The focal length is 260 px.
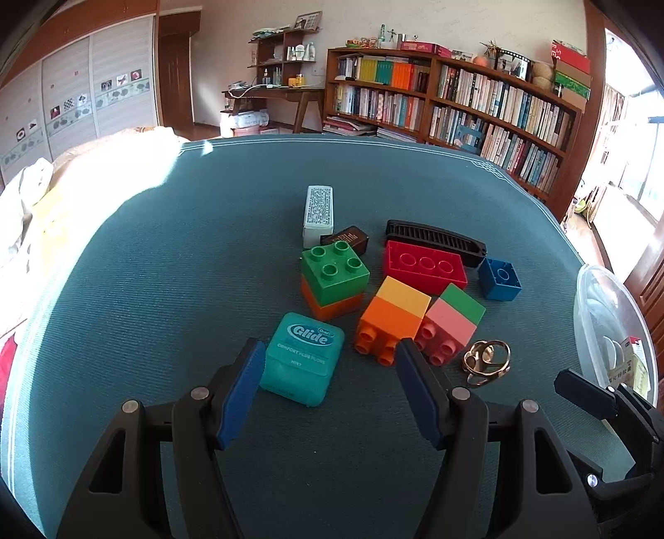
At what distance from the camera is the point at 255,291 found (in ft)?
0.571

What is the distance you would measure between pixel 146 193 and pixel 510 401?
1.458 ft

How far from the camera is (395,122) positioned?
4.394 feet

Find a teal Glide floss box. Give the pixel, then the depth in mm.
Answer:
(305, 358), 130 mm

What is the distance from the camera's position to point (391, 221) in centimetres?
22.1

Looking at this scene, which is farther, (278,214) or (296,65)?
(296,65)

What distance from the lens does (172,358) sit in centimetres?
13.2

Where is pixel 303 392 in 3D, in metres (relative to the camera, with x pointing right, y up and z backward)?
(-0.012, -0.058, -0.119)

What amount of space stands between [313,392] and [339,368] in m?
0.027

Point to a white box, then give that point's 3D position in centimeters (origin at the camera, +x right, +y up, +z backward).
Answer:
[317, 208], at (-0.8, 5.7, -20.7)

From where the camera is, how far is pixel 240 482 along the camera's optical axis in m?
0.091

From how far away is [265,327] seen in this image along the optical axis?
15.6 cm

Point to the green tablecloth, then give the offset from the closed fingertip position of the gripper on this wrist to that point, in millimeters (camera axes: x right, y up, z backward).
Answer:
[166,290], offset (-123, 24, -36)

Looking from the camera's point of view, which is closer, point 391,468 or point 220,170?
point 391,468

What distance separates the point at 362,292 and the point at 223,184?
0.231 metres

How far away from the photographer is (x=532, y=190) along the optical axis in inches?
36.19

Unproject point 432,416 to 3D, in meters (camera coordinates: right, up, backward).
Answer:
(0.033, -0.044, -0.067)

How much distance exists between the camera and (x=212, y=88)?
279.3 cm

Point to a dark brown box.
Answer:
(346, 239)

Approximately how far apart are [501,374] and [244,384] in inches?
5.60

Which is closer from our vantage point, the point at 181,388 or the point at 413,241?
the point at 181,388
